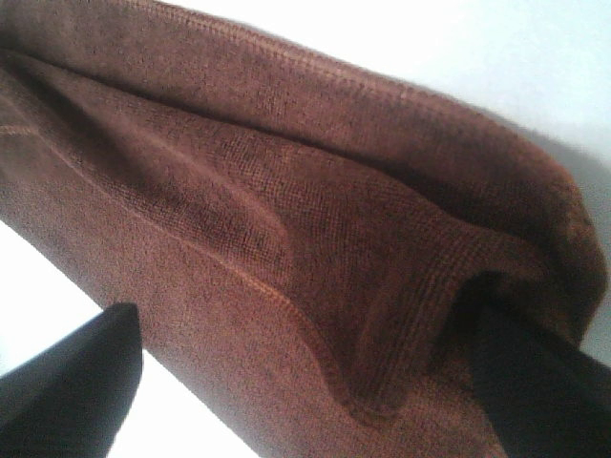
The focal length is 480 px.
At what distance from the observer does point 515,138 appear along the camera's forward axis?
0.364ft

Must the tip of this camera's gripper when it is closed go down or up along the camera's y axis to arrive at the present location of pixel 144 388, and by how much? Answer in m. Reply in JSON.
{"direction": "down", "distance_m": 0.064}

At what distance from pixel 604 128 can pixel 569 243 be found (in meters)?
0.03

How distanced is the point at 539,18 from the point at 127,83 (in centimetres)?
14.4

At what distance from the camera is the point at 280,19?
0.466 feet

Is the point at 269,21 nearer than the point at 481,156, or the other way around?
the point at 481,156

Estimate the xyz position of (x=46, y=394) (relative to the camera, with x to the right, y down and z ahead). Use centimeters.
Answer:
(-4.2, 3.0, 7.9)

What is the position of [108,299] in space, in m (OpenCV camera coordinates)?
(-0.093, 0.041, 0.227)

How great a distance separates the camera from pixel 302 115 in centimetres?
14.2

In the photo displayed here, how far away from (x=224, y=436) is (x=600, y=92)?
203mm

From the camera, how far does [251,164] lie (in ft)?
0.47

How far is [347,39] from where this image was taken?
132mm

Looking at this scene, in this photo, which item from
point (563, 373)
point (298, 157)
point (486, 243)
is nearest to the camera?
point (563, 373)

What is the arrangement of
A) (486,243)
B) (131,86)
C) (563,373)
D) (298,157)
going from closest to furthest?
(563,373), (486,243), (298,157), (131,86)

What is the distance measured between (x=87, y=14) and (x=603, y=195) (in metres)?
0.19

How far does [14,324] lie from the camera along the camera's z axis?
1.186 feet

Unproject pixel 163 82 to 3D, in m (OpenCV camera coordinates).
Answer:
(-0.051, -0.047, 0.173)

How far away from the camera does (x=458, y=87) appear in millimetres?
118

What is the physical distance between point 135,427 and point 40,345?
11.1cm

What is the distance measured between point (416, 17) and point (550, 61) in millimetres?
33

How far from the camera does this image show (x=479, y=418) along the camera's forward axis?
0.12m

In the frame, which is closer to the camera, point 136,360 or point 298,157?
point 136,360

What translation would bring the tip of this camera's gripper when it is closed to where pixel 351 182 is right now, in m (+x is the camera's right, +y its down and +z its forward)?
(0.012, -0.039, 0.009)

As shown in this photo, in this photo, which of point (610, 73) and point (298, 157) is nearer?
point (610, 73)

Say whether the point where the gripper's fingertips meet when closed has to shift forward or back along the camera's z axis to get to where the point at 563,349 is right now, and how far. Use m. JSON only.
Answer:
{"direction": "back", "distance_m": 0.028}

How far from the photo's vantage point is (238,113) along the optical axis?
15.7 cm

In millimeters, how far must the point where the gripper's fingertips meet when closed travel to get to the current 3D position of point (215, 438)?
139
